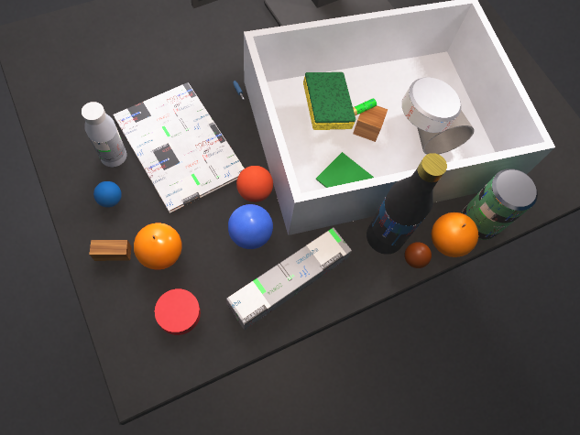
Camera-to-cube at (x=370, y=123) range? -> 83.9 cm
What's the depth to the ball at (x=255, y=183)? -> 76.7 cm
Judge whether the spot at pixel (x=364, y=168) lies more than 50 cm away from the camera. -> Yes
